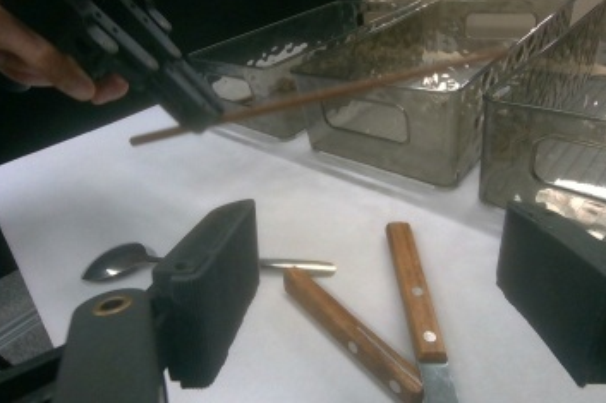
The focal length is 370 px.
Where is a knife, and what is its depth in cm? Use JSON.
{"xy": [397, 372], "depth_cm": 15.9}
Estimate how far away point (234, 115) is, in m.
0.253
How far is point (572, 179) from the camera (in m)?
0.260
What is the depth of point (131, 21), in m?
0.227
